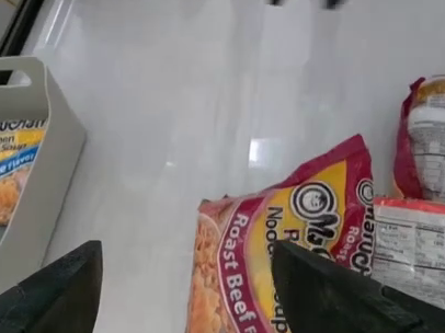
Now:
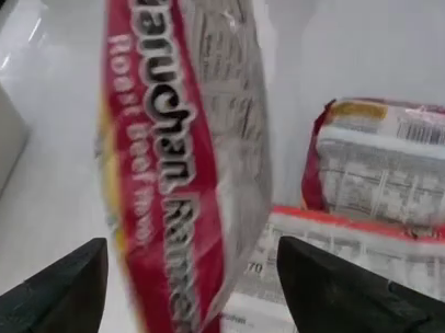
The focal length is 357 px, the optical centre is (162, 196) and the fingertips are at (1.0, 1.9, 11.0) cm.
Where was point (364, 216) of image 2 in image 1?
out of view
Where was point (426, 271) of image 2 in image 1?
out of view
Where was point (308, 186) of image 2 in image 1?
[402, 173]
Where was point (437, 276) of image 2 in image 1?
out of view
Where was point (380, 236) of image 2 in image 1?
out of view
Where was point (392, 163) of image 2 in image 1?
out of view
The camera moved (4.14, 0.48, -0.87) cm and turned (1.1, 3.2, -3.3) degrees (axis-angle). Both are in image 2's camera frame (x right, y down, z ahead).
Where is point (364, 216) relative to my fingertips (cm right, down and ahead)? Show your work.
In image 1: out of view, so can't triangulate
Depth by eye ≈ 21.3 cm
Right of the camera = (x − centre x) × depth / focal length = (364 − 162) × 21.3 / 357 = 12.1 cm
Down from the camera = (y − centre y) × depth / focal length = (216 − 196) × 21.3 / 357 = 1.2 cm
From the fingertips = (right, down, depth) − fingertips = (12.1, 1.2, 21.3) − (1.0, 1.9, 11.0) = (11.1, -0.7, 10.3) cm
Between the fingers? no
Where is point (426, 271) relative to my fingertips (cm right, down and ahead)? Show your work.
In image 1: out of view, so can't triangulate
Depth by eye ≈ 18.2 cm
Right of the camera ≈ 13.7 cm
Down from the camera ≈ 3.9 cm
From the fingertips = (right, down, depth) − fingertips = (13.7, 3.9, 18.2) − (1.0, 1.9, 11.0) = (12.7, 2.0, 7.2) cm
Between the fingers? no
